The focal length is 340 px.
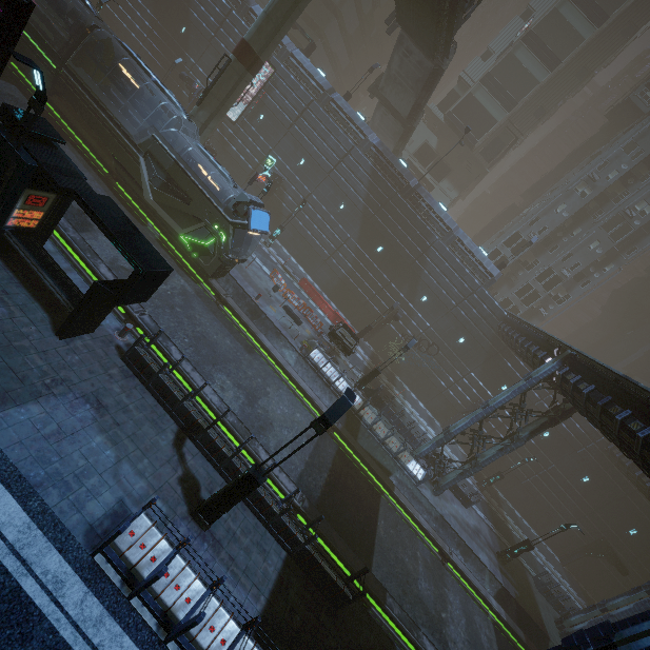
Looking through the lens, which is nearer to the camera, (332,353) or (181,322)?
(181,322)

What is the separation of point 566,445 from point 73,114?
48.3 m

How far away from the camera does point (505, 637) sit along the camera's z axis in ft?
64.0

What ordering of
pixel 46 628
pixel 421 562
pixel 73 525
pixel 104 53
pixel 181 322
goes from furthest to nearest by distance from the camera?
pixel 104 53 → pixel 421 562 → pixel 181 322 → pixel 73 525 → pixel 46 628

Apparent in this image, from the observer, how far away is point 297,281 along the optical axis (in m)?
31.2

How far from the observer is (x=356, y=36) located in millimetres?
48613

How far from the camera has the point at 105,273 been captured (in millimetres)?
13869

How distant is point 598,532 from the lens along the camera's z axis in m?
33.3

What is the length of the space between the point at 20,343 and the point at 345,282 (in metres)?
28.0

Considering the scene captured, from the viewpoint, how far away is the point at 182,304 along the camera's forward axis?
1763 centimetres

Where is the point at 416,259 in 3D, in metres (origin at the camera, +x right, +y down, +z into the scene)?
(8.96, -6.39, 32.77)

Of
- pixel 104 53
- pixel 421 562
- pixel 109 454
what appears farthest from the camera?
pixel 104 53

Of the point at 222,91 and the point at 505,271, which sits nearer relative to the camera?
the point at 222,91

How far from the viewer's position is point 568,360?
18383 mm

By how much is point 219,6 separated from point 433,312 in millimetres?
36545

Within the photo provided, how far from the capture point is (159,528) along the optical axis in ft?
26.2

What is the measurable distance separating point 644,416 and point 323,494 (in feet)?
43.3

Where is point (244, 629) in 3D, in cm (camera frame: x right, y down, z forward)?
(-183, 695, 782)

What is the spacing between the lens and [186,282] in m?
19.3

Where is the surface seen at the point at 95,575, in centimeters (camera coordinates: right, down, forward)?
(-482, 527, 719)

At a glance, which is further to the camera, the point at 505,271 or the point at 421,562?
the point at 505,271

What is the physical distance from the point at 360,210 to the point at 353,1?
3167 cm

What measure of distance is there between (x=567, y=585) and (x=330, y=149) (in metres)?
46.4
